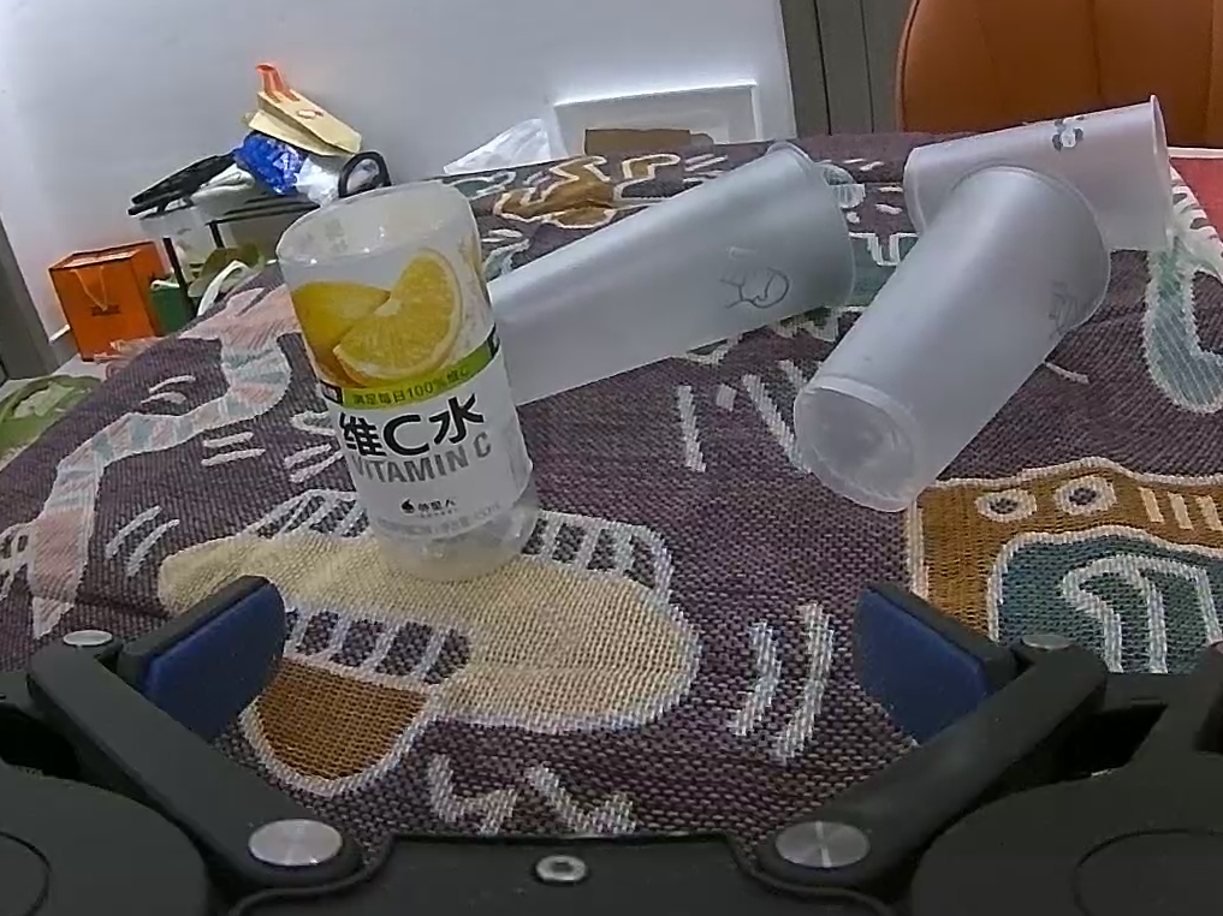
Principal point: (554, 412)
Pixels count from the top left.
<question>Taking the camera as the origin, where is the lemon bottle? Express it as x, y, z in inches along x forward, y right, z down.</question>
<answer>(9.9, -2.0, -1.2)</answer>
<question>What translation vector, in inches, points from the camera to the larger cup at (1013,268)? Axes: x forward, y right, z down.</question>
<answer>(11.9, 6.6, -1.5)</answer>
